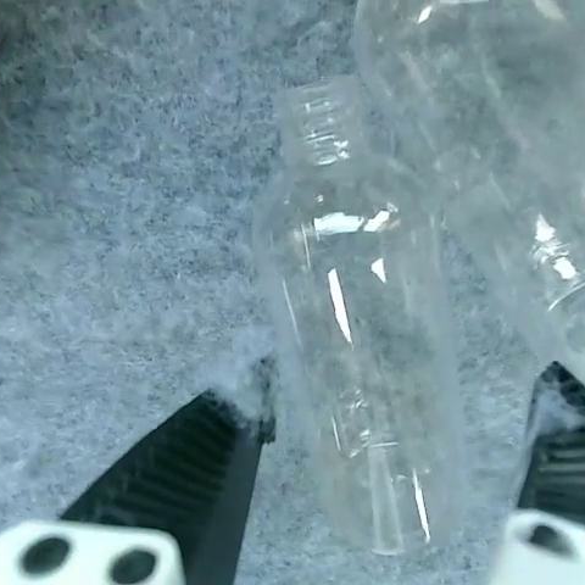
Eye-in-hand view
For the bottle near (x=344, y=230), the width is 1.8 inches.
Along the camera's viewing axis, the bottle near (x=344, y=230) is 5.6 inches out.
